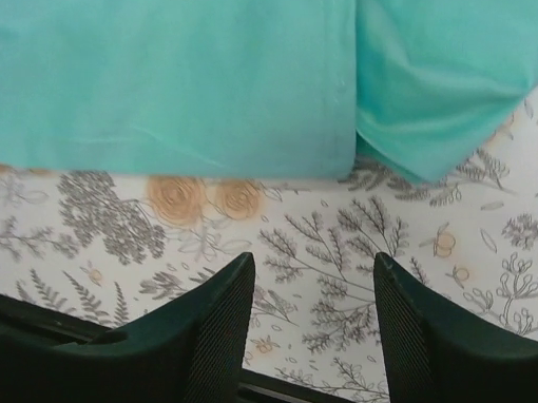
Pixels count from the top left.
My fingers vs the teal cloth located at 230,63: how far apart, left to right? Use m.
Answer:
I'd say 0.042 m left.
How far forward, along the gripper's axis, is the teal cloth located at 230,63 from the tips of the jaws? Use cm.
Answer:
I'd say 10.4 cm.
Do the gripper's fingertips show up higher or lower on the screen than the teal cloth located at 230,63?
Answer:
The gripper's fingertips are lower in the image.
